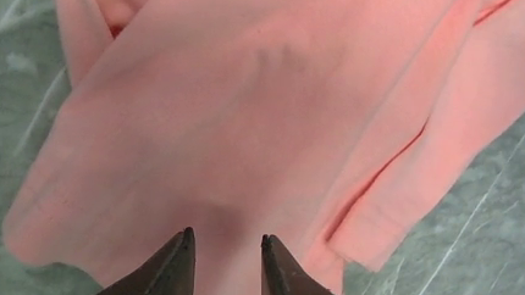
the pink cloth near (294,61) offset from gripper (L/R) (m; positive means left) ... -0.02
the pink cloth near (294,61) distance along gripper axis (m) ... 0.06
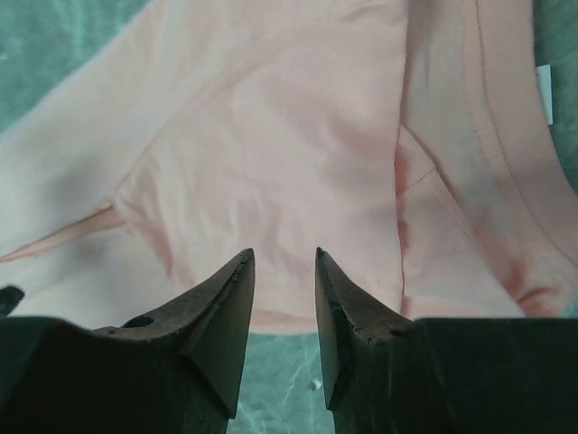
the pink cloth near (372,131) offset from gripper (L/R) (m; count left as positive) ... -0.05
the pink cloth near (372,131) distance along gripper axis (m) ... 0.07
